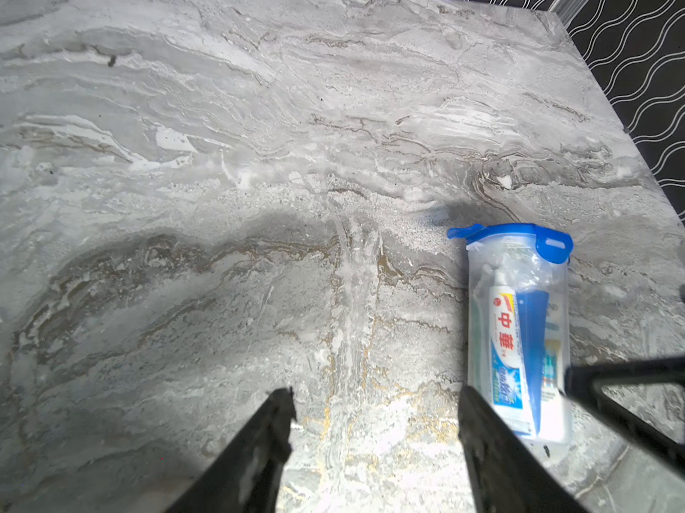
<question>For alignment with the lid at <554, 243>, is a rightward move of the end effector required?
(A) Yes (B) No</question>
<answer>A</answer>
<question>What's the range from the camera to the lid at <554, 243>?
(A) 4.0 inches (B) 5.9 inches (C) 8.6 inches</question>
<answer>C</answer>
